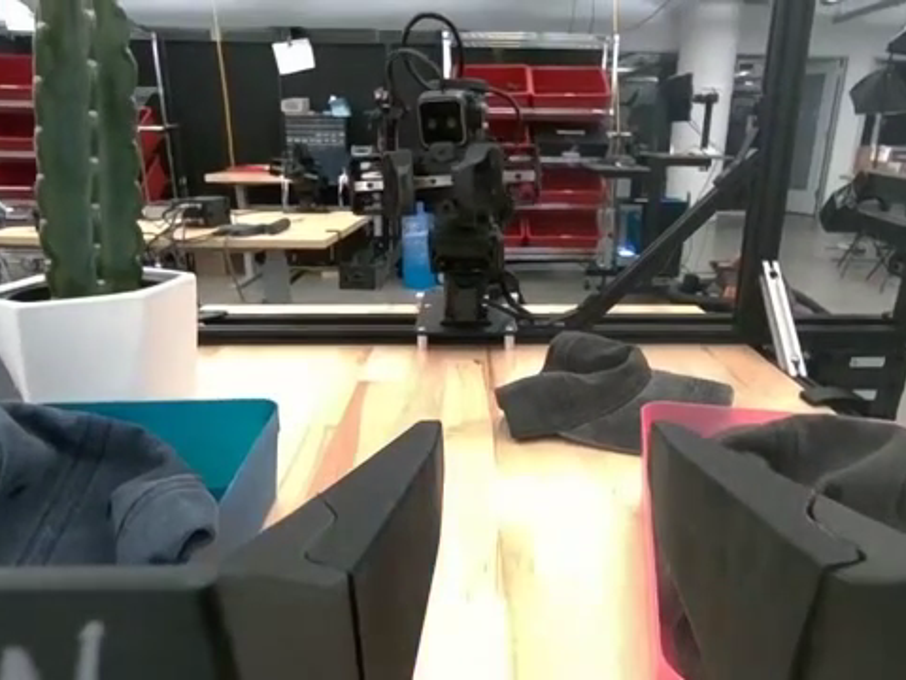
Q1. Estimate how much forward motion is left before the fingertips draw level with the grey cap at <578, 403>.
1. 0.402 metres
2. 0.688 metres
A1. 1.

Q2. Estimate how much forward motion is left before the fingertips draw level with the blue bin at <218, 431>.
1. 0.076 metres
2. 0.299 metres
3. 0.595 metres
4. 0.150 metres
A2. 2.

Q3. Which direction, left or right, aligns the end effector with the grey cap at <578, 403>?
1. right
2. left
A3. 1.

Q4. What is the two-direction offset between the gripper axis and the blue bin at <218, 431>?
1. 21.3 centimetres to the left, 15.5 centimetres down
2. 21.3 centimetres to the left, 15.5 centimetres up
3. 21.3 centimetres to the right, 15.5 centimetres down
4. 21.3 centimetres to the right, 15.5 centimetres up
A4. 1.

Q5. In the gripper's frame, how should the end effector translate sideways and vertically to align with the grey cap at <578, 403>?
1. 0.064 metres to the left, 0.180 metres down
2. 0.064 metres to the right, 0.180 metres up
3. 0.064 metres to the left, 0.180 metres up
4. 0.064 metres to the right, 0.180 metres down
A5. 4.

